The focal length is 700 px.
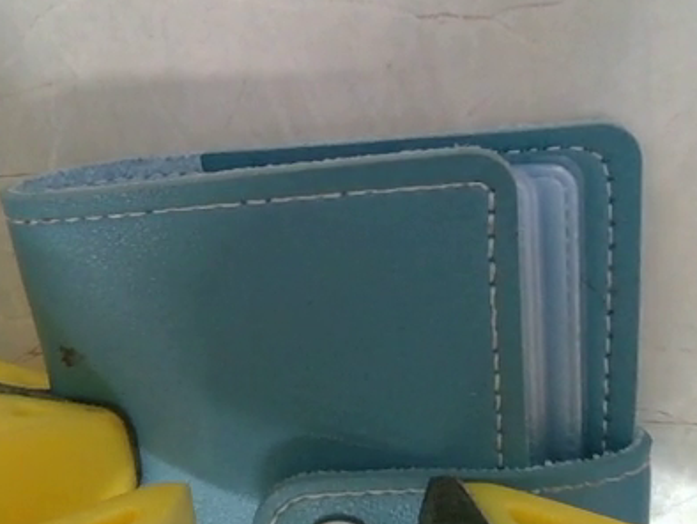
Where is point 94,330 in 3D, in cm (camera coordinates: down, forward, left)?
(0.9, 9.1, 3.4)

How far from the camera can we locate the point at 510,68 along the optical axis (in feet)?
0.290

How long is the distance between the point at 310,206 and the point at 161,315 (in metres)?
0.025

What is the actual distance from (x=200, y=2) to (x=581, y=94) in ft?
0.168

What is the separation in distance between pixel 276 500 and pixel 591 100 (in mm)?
65

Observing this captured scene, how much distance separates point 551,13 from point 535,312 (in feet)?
0.120

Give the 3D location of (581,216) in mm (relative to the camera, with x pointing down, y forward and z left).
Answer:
(-6, 86, -28)

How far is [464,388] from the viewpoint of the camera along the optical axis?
86mm

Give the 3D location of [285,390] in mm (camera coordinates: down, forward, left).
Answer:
(16, 89, 8)

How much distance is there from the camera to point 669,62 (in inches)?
3.33

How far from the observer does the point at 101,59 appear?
9.8 cm

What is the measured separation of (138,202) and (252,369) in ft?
0.083

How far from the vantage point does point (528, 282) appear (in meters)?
0.085

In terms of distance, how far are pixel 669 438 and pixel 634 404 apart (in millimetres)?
12

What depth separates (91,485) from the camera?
0.093 metres

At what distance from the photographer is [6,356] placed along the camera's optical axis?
0.395 feet

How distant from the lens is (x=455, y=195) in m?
0.079

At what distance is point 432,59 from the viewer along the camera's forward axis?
9.0 cm
